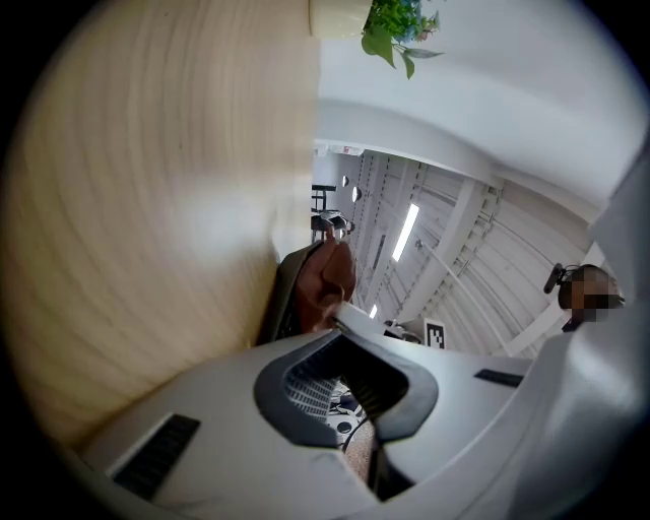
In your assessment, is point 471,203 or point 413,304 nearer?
point 471,203

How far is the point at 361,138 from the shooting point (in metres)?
0.971

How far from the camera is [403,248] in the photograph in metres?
2.942

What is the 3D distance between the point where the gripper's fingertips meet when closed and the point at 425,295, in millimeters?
3228

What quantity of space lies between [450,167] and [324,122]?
3.823 feet

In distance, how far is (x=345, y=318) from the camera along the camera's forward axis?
0.572 feet

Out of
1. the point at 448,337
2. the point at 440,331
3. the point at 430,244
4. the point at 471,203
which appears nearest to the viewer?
the point at 440,331

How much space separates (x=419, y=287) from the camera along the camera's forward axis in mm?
2745

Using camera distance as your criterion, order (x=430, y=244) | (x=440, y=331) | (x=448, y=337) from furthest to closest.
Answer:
(x=430, y=244) > (x=448, y=337) > (x=440, y=331)

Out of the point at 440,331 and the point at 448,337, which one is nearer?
the point at 440,331

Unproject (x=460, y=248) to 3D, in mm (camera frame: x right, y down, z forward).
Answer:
(1961, -114, 2034)

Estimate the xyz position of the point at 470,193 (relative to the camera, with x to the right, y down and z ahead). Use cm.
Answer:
(172.4, -80.1, 150.9)

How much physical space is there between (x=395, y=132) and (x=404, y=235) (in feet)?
6.950

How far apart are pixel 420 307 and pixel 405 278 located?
2.807ft

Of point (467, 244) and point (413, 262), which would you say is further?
point (413, 262)

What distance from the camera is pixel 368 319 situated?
0.587 feet

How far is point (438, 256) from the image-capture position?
2178 millimetres

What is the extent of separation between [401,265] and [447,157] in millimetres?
3089

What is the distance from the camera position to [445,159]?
105.9 centimetres

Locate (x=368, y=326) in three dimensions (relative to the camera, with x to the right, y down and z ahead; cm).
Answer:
(3.8, 8.7, 17.4)

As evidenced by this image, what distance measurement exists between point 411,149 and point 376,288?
4271 mm

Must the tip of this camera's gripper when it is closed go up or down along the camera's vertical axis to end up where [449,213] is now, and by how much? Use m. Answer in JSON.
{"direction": "up", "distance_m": 0.785}

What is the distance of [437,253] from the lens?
2224 mm

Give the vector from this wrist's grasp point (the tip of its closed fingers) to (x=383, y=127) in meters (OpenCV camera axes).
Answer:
(0.337, -1.005, 0.800)

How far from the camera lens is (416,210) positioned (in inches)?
93.75

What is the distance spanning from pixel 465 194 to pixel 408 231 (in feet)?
3.917
